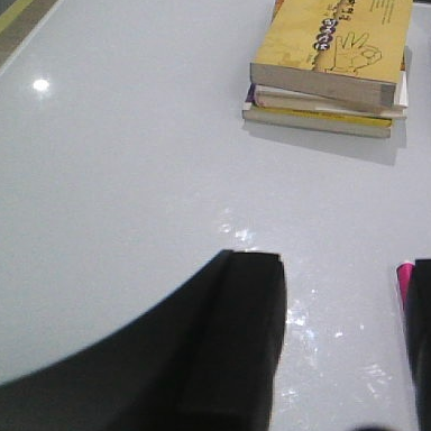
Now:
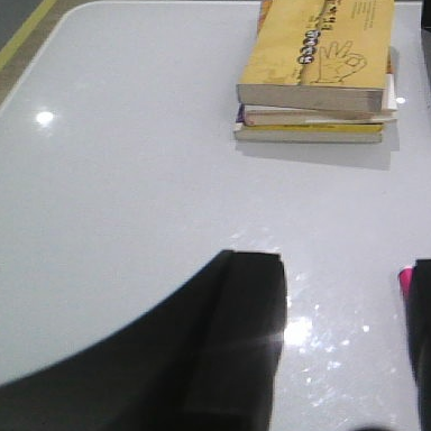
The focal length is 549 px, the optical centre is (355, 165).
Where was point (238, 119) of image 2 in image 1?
[248, 98]
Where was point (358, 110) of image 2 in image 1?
[370, 103]
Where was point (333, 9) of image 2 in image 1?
[352, 0]
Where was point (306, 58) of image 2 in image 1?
[322, 46]
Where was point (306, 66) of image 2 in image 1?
[322, 53]
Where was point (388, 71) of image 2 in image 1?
[402, 68]
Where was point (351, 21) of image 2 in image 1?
[369, 14]
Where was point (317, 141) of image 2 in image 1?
[324, 130]
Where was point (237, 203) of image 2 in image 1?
[239, 183]
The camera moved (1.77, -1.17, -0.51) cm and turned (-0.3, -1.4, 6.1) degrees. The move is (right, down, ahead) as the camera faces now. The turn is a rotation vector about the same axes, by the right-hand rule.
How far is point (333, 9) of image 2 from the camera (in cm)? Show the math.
In image 1: (352, 0)
Lens distortion: small
Corrected for the turn = (352, 0) rotated by (0.3, 1.4, -6.1) degrees = (348, -3)
Parallax in x = 348 - 333 = 15 px
Pixels from centre = 348 - 355 = -7 px
Depth = (focal length * move right - pixels from centre * move ahead) / parallax = (549 * 1.77 - (-7) * (-0.51)) / 15 = (971.73 - 3.57) / 15 = 968.16 / 15 = 64.5 cm
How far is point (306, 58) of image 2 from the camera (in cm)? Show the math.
In image 1: (322, 46)
Lens distortion: small
Corrected for the turn = (322, 46) rotated by (0.3, 1.4, -6.1) degrees = (323, 47)
Parallax in x = 323 - 306 = 17 px
Pixels from centre = 323 - 355 = -32 px
Depth = (focal length * move right - pixels from centre * move ahead) / parallax = (549 * 1.77 - (-32) * (-0.51)) / 17 = (971.73 - 16.32) / 17 = 955.41 / 17 = 56.2 cm
